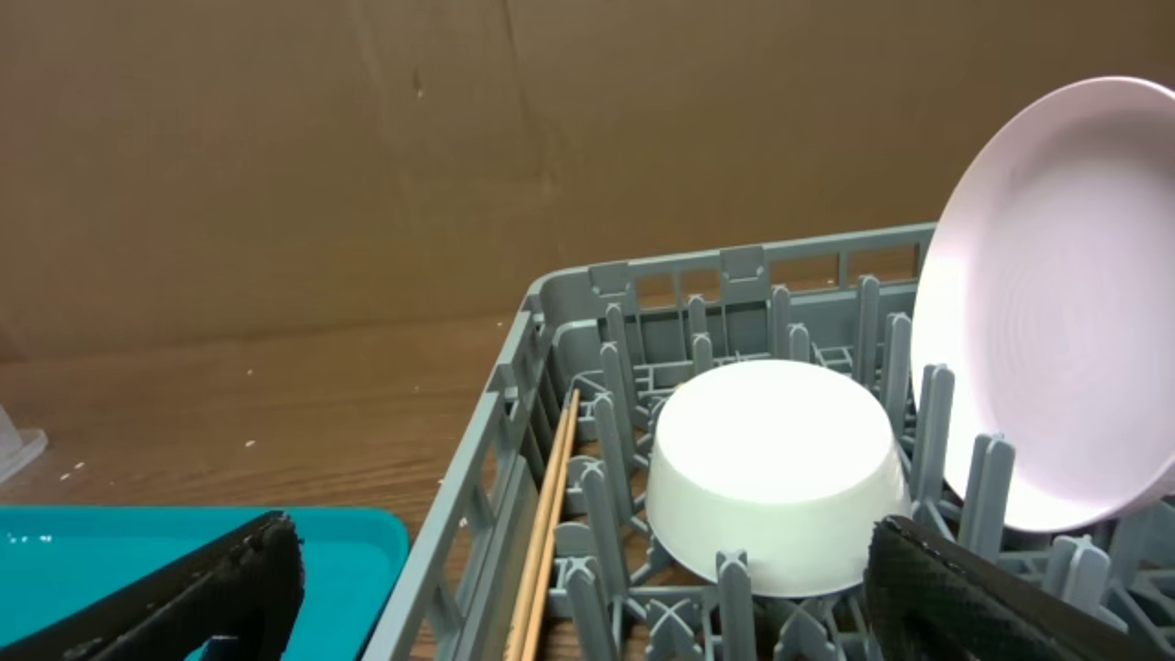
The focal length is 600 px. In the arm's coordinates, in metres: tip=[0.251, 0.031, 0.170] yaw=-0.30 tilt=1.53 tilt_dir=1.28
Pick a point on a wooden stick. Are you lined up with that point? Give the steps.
Wooden stick: pixel (560, 487)
Where the gripper would land if lowered straight down: below the picture
Gap right in the picture ≈ -0.043 m
Gap up in the picture ≈ 0.202 m
Picture right, in the arm's axes = (cos(yaw), sin(yaw)) = (cos(-0.30), sin(-0.30)) = (0.955, -0.296)
Picture up, in the arm's axes = (-sin(yaw), cos(yaw)) = (0.296, 0.955)
Move = gap right × picture right + gap up × picture up = -0.043 × (0.955, -0.296) + 0.202 × (0.296, 0.955) = (0.019, 0.206) m
New position = tip + move = (0.251, 0.031) + (0.019, 0.206) = (0.270, 0.237) m
Length of the move = √(0.019² + 0.206²) = 0.207 m
Lined up (within 0.02 m)? 0.207 ≥ 0.02, so no
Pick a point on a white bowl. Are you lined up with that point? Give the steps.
White bowl: pixel (777, 480)
Where the gripper would land if lowered straight down: below the picture
Gap right in the picture ≈ 0.059 m
Gap up in the picture ≈ 0.107 m
Picture right, in the arm's axes = (cos(yaw), sin(yaw)) = (cos(-0.30), sin(-0.30)) = (0.955, -0.296)
Picture up, in the arm's axes = (-sin(yaw), cos(yaw)) = (0.296, 0.955)
Move = gap right × picture right + gap up × picture up = 0.059 × (0.955, -0.296) + 0.107 × (0.296, 0.955) = (0.088, 0.085) m
New position = tip + move = (0.251, 0.031) + (0.088, 0.085) = (0.339, 0.116) m
Length of the move = √(0.088² + 0.085²) = 0.122 m
Lined up (within 0.02 m)? 0.122 ≥ 0.02, so no
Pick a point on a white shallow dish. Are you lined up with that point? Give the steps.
White shallow dish: pixel (1047, 285)
Where the gripper would land if lowered straight down: below the picture
Gap right in the picture ≈ 0.197 m
Gap up in the picture ≈ 0.175 m
Picture right, in the arm's axes = (cos(yaw), sin(yaw)) = (cos(-0.30), sin(-0.30)) = (0.955, -0.296)
Picture up, in the arm's axes = (-sin(yaw), cos(yaw)) = (0.296, 0.955)
Move = gap right × picture right + gap up × picture up = 0.197 × (0.955, -0.296) + 0.175 × (0.296, 0.955) = (0.240, 0.109) m
New position = tip + move = (0.251, 0.031) + (0.240, 0.109) = (0.491, 0.140) m
Length of the move = √(0.240² + 0.109²) = 0.264 m
Lined up (within 0.02 m)? 0.264 ≥ 0.02, so no
